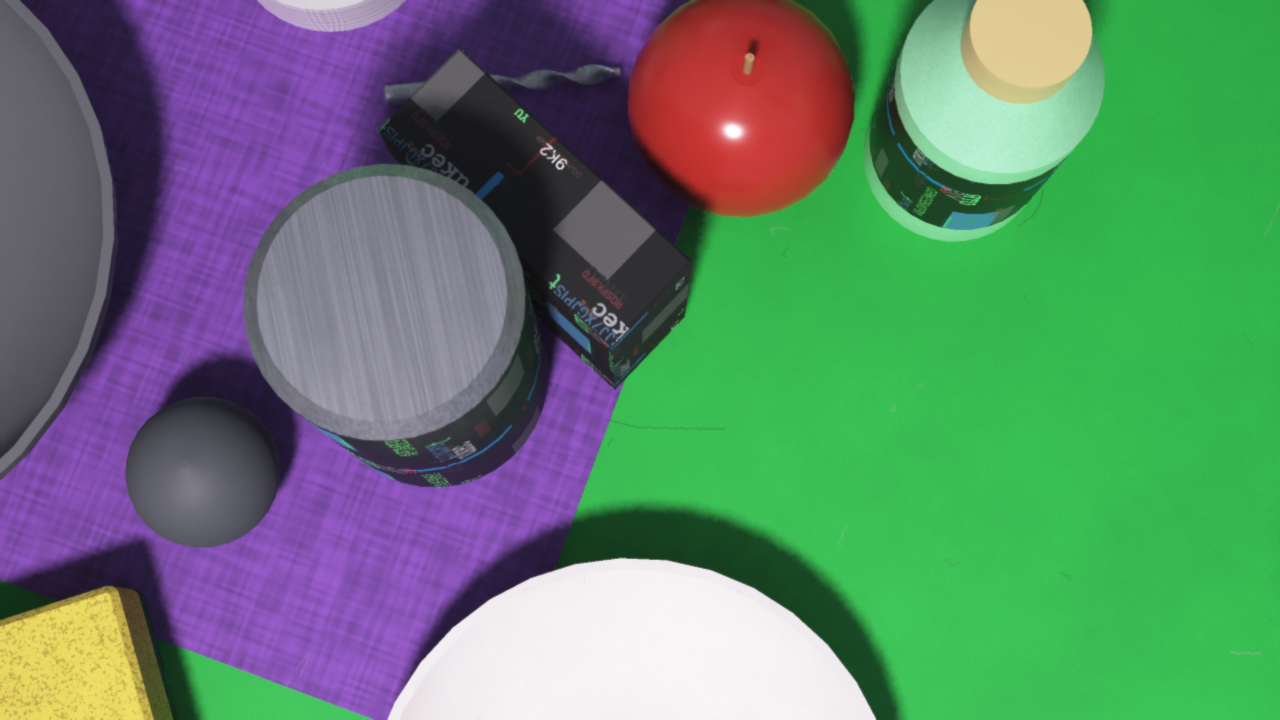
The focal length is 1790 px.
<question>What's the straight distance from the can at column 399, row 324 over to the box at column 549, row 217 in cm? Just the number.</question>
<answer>6.6</answer>
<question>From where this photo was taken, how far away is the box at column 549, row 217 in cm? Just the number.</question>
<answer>46.4</answer>
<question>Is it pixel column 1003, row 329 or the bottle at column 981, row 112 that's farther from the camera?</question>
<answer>pixel column 1003, row 329</answer>
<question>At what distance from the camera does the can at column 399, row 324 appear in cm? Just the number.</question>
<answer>41.4</answer>
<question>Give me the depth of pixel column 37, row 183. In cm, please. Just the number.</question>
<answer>53.3</answer>
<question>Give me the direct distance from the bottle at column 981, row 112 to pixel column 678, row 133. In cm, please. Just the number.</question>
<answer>8.6</answer>
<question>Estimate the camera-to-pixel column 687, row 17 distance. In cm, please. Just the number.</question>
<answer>50.0</answer>
